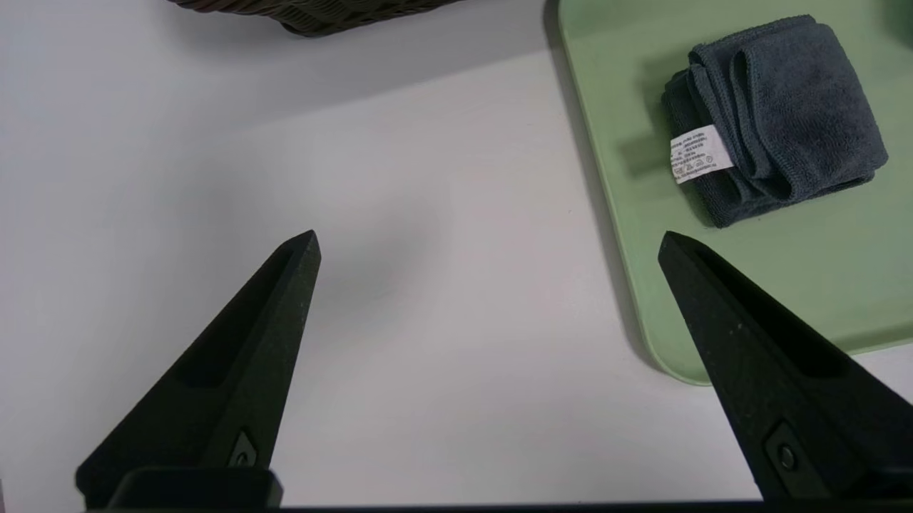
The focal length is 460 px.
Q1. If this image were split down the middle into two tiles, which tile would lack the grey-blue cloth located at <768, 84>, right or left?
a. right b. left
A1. b

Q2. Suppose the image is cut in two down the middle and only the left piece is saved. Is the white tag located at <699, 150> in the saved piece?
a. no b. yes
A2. a

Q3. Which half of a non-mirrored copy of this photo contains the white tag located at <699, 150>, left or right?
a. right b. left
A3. a

